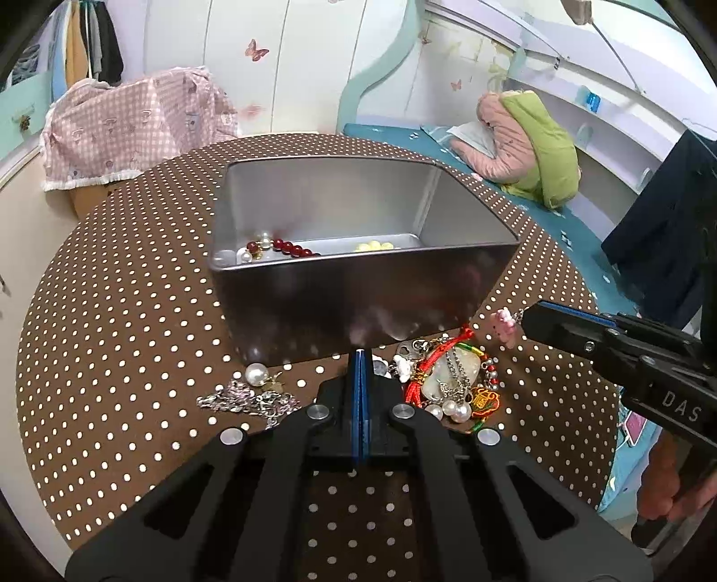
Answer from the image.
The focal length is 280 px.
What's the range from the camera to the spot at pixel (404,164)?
Looks like 6.8 inches.
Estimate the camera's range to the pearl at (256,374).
Roughly 4.6 inches from the viewpoint.
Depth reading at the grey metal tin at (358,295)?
I'd estimate 4.3 inches.
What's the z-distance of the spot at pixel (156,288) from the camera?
Close to 5.8 inches.
